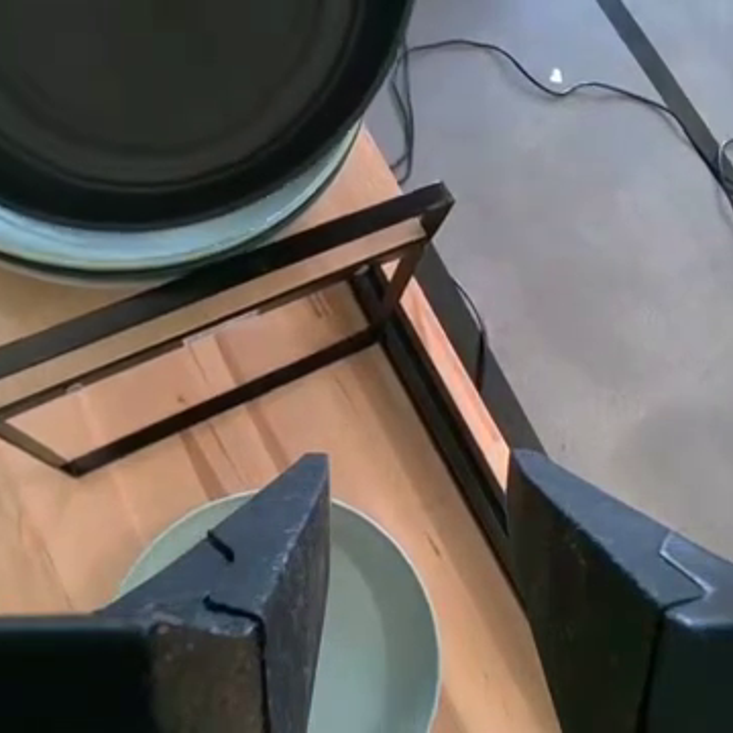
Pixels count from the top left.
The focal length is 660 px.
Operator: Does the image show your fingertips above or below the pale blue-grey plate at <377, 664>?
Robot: Above.
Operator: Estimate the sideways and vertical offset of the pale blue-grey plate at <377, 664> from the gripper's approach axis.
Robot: 0.1 cm to the left, then 24.2 cm down.
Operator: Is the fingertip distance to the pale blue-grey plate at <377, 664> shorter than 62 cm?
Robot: Yes.
